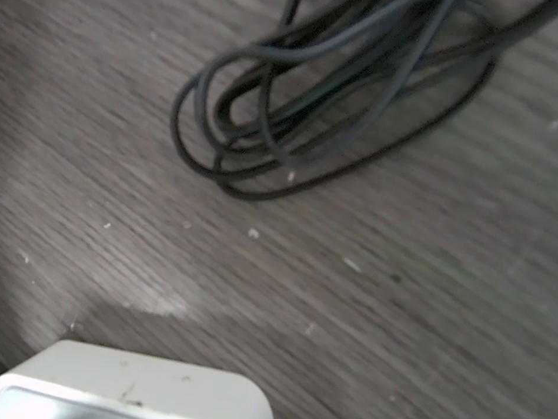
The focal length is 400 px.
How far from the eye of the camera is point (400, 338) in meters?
0.089

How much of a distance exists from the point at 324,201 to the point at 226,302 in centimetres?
3.2

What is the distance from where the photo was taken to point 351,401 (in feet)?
0.301

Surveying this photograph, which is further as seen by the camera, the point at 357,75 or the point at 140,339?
the point at 140,339

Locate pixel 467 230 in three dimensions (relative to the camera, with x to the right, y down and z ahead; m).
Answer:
(0.033, 0.004, 0.086)

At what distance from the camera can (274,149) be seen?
73mm

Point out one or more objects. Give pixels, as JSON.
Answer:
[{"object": "coiled black cord", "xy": [393, 69]}]

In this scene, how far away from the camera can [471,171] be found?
8.5cm

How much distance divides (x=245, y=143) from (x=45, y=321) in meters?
0.077

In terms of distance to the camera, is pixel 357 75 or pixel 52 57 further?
pixel 52 57

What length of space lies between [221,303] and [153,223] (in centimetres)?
2.5

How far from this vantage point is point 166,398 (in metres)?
0.080

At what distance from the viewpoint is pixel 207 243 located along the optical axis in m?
0.094

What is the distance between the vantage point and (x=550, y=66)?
83mm

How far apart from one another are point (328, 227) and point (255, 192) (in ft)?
0.056

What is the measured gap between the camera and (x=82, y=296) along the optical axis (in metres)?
0.101

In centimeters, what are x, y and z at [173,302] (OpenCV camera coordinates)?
(-2.7, 2.2, 9.7)
